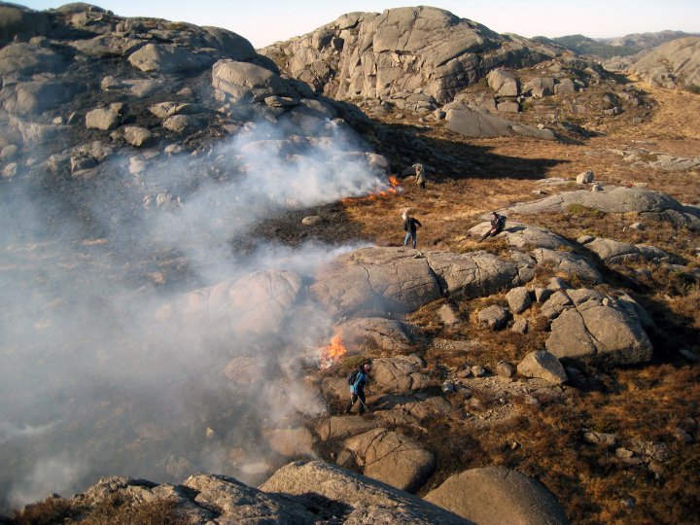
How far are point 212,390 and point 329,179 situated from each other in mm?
19203

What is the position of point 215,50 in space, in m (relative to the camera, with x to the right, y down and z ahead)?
(-12.08, -19.05, 38.94)

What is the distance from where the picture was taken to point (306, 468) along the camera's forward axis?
8641mm

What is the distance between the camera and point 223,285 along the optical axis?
17484mm

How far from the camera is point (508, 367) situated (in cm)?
1343

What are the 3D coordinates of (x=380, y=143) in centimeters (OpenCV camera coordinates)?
(255, -992, 3616)

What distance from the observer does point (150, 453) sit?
11844 millimetres

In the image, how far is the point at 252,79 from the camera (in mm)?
34656

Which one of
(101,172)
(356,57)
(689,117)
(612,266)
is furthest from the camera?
(356,57)

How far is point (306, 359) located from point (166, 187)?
18341mm

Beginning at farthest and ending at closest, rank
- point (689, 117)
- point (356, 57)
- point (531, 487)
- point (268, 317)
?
point (356, 57)
point (689, 117)
point (268, 317)
point (531, 487)

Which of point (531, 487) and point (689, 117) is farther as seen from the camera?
point (689, 117)

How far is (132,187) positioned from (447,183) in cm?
2165

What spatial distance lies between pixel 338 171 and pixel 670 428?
24070 millimetres

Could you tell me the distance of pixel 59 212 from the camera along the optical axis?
25.4 m

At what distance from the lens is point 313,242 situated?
76.0 ft

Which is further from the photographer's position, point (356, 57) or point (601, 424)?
point (356, 57)

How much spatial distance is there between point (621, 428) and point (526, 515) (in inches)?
158

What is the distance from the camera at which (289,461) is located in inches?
444

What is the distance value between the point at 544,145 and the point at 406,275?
121 ft

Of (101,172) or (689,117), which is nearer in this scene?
(101,172)

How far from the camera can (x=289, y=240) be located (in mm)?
23594

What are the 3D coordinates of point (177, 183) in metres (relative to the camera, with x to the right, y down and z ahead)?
(-11.08, -5.09, 27.88)
